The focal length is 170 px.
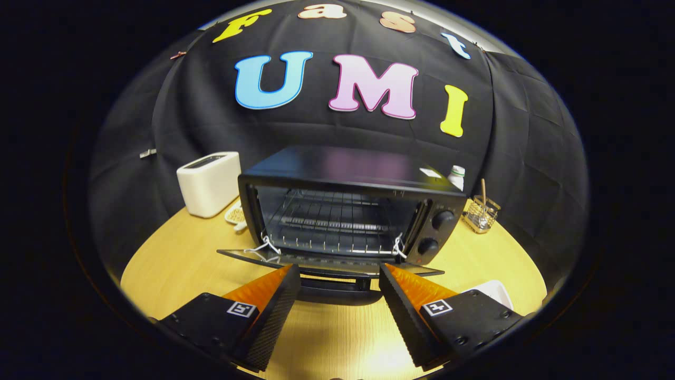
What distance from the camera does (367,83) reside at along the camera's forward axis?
1.730 feet

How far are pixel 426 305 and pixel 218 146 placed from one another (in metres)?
0.827

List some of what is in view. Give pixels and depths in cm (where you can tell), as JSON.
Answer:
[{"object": "black toaster oven", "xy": [348, 174], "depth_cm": 22.2}, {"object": "black wall", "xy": [517, 137]}, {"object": "white boxy toaster", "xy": [208, 182], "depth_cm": 34.9}, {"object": "round light wooden table", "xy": [174, 253]}, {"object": "glossy dark handle", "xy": [337, 284]}, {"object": "small wire basket", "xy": [480, 214]}]

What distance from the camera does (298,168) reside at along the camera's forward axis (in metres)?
0.227

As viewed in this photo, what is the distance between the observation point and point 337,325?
185 millimetres

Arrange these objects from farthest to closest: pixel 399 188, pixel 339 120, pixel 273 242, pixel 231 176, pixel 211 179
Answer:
pixel 339 120 > pixel 231 176 > pixel 211 179 > pixel 273 242 > pixel 399 188

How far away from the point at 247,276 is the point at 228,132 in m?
0.634

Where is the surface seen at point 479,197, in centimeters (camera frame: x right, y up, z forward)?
(48.8, -0.1, 47.1)

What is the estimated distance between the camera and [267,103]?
1.722ft

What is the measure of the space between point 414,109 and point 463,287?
72.8 cm

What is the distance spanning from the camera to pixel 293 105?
21.52 inches

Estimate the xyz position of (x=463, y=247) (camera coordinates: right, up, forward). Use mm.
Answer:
(312, -148, 348)

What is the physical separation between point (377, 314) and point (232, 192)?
525 mm

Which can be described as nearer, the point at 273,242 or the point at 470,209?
the point at 273,242

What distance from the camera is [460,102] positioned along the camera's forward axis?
1.891 ft

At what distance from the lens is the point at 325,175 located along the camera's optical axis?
0.685 feet

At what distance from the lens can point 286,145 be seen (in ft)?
2.050

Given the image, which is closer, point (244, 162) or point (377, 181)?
point (377, 181)
